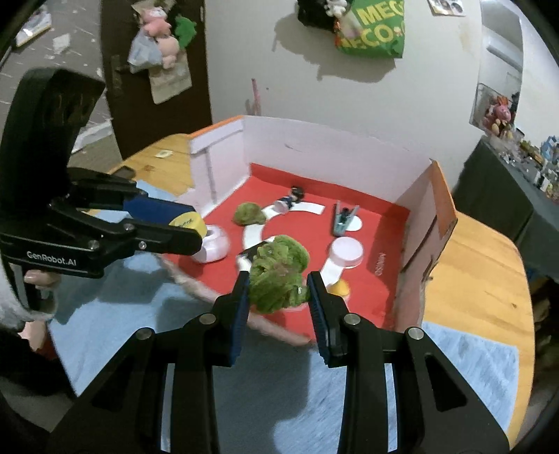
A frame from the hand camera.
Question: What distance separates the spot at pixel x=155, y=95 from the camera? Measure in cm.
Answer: about 99.5 centimetres

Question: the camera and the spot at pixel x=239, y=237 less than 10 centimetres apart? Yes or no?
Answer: no

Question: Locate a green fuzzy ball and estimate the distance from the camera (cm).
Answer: x=278, y=271, 10.6 centimetres

